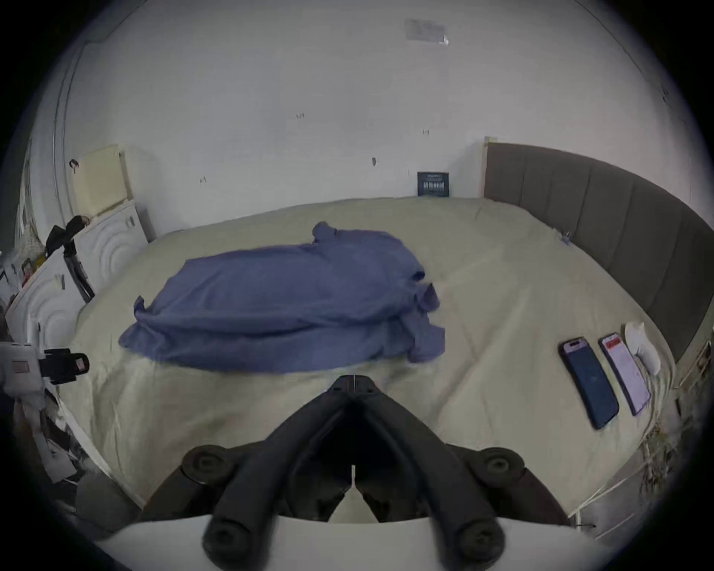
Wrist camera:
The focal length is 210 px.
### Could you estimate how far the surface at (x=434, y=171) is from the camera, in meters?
Approximately 0.95 meters.

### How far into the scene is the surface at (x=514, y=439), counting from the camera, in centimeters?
About 14 centimeters from the camera.

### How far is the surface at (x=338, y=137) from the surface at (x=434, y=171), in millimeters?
Approximately 513 millimeters.

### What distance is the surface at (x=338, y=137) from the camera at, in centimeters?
It's about 85 centimeters away.

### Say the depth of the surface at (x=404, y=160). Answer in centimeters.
I'd say 92 centimeters.

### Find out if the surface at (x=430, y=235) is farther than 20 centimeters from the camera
yep

